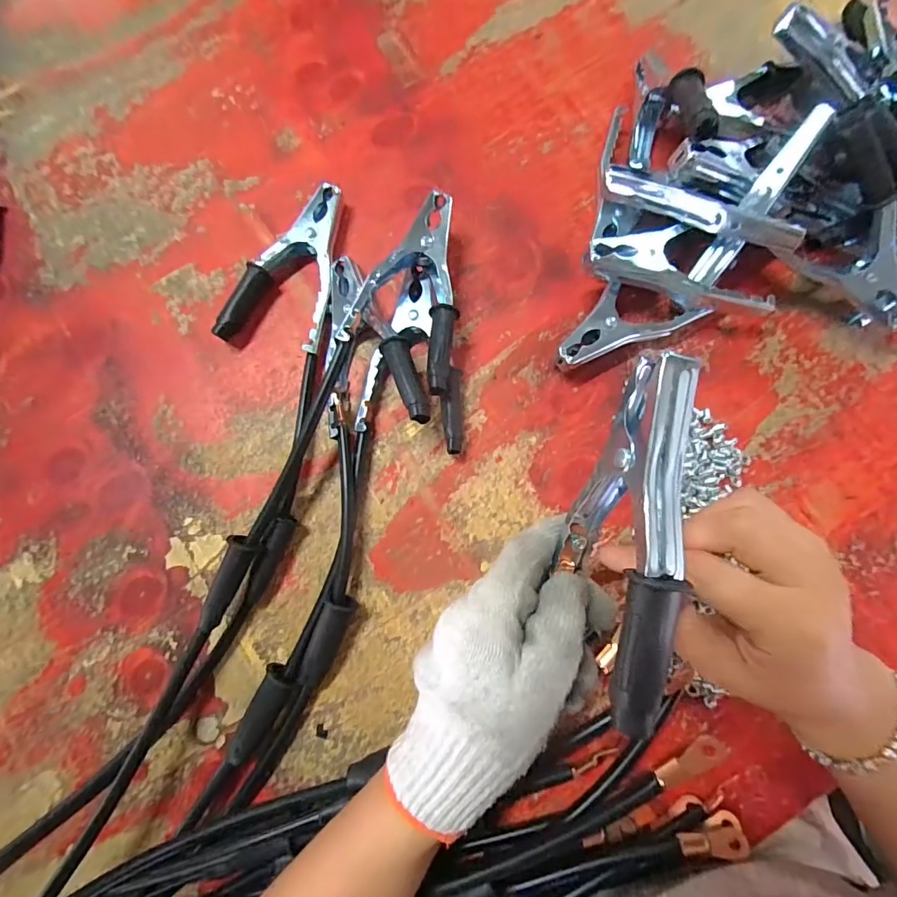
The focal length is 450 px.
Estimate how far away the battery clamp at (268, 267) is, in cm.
35.4
